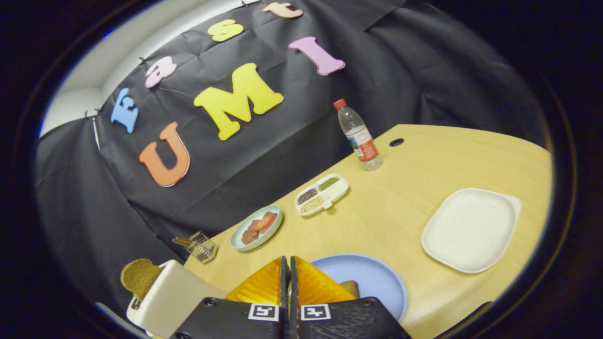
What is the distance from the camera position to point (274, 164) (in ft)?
2.535

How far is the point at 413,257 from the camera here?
16.9 centimetres

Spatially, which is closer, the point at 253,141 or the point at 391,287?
the point at 391,287

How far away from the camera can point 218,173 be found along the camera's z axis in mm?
744

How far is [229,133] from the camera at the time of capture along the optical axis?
732mm

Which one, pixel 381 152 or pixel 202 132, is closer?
pixel 381 152

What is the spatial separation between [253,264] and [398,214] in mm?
348

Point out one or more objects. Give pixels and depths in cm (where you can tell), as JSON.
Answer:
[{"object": "water bottle", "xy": [359, 135]}, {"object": "white toaster", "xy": [174, 302]}, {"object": "brown bread slice", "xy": [139, 278]}, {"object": "white square tray", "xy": [469, 229]}, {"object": "small wire basket", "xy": [201, 246]}, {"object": "wooden table", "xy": [404, 199], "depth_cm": 29.5}]

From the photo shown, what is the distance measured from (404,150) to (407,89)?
60.6cm

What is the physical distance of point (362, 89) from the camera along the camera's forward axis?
0.755 metres

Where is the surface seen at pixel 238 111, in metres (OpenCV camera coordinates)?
(-0.284, -0.310, 0.722)

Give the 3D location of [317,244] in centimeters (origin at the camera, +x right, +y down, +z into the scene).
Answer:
(3.3, 17.2, 32.0)

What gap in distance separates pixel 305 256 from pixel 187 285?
232 mm

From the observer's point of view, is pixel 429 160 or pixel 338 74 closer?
pixel 429 160

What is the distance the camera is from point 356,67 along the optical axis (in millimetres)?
722

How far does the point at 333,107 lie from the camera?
0.764 meters

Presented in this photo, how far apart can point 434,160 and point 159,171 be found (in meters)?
1.120

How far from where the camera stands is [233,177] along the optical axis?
75.5 cm
